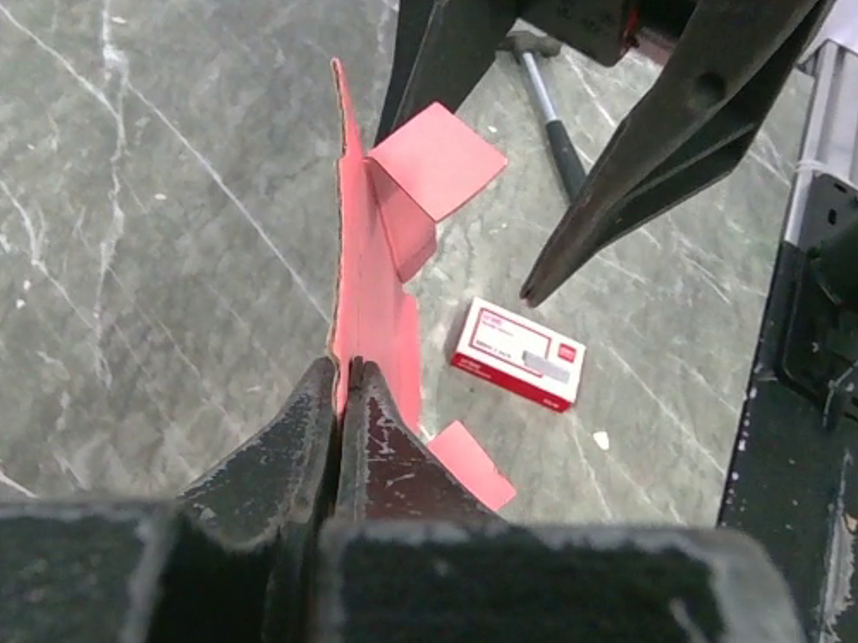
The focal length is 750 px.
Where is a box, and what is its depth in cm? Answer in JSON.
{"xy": [511, 351], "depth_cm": 39.6}
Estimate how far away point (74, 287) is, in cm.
37.0
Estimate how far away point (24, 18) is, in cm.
45.0
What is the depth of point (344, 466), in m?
0.09
